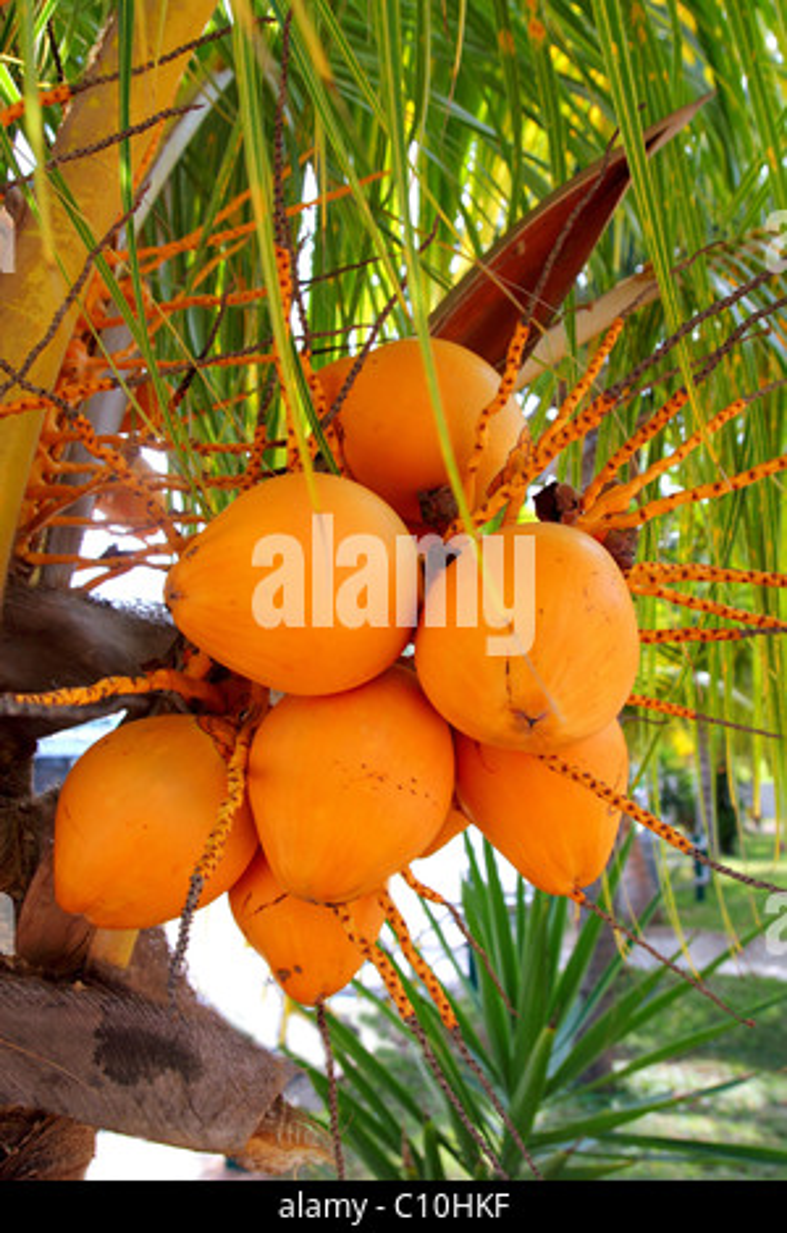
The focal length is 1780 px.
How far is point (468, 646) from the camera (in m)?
1.400
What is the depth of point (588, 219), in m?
1.793
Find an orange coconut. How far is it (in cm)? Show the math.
Location: (300, 586)
Opposite edges: (166, 596), (415, 575)
Apparent span = sqrt((415 - 166)**2 + (596 - 575)**2) = 250 px
Real span ~ 20.0 cm
Distance from the camera = focal length * real span / apparent span = 1780 * 20.0 / 250 = 142.4 cm
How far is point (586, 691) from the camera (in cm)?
140.8
